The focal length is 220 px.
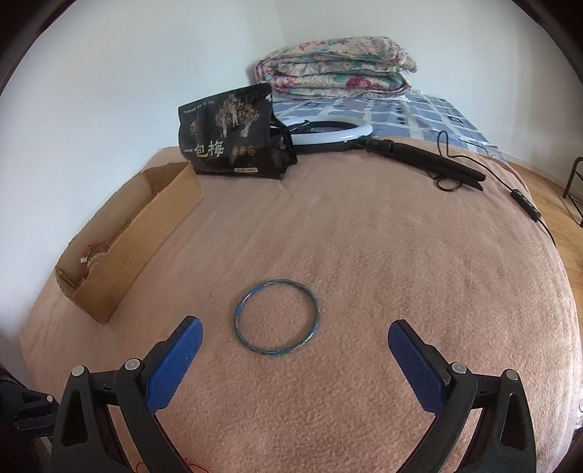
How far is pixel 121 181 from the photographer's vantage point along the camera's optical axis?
500 mm

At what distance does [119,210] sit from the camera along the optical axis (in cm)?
32.2

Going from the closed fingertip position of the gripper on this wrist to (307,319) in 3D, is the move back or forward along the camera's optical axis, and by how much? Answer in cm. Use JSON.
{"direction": "forward", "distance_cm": 4.2}

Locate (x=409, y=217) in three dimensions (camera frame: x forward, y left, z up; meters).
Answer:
(0.231, -0.134, 0.041)

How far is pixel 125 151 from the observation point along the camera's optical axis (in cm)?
48.2

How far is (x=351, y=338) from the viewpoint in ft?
0.506

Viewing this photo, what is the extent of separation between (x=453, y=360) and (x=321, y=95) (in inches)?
43.03

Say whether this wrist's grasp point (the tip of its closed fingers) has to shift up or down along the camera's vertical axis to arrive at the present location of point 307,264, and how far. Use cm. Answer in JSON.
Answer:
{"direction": "up", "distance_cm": 2.6}

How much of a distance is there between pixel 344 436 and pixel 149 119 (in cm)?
84.7

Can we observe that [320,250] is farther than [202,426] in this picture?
Yes

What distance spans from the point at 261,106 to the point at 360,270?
262mm

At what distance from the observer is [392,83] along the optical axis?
697 mm

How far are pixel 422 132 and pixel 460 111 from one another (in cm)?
103.8

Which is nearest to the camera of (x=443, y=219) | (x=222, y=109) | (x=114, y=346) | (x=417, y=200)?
(x=114, y=346)

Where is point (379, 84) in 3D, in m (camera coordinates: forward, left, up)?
(0.722, -0.380, 0.736)

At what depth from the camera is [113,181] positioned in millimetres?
477

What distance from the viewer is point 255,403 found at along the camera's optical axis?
0.131 m

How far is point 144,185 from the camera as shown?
36.2 centimetres

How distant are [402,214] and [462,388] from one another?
0.220 meters

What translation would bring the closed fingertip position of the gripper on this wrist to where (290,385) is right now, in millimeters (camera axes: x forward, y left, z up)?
(9, 3, -57)

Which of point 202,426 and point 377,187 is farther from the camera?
point 377,187

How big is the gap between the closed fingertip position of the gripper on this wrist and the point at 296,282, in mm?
67

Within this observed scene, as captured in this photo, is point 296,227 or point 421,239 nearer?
point 421,239

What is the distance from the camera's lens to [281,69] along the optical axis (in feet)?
2.597

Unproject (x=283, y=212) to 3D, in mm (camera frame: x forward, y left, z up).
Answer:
(270, 11, 49)

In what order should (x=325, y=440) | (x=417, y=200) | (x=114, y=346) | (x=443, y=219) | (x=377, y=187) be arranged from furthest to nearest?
(x=377, y=187) → (x=417, y=200) → (x=443, y=219) → (x=114, y=346) → (x=325, y=440)

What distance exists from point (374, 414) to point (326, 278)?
0.121 meters
